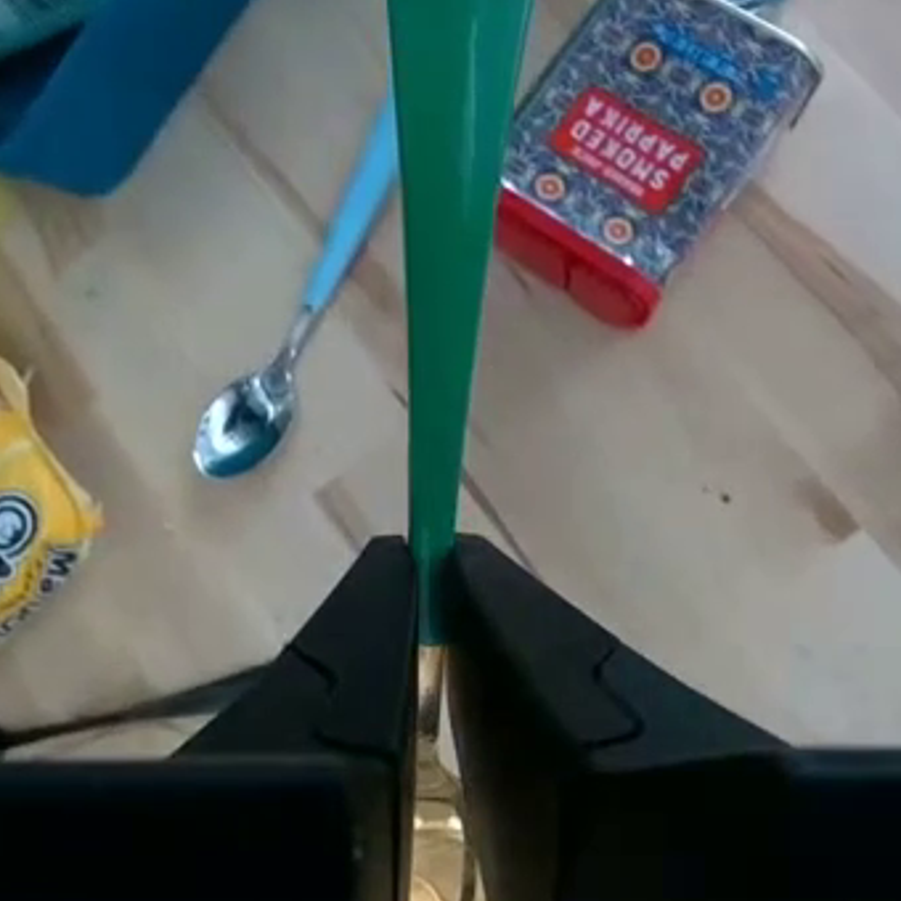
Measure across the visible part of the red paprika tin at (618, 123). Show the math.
True size ≈ 6.2 cm
Edges: (546, 72), (728, 201)
Size in pixels = √((728 - 546)² + (201 - 72)²) = 223 px
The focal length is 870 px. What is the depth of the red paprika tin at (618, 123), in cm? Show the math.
Distance from the camera = focal length · true size / size in pixels = 870 · 6.2 / 223 = 24.2 cm
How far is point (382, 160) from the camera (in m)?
0.288
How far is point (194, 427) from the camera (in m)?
0.310
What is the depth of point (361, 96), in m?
0.304
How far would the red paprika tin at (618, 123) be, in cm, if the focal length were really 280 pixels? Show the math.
Distance from the camera = focal length · true size / size in pixels = 280 · 6.2 / 223 = 7.8 cm
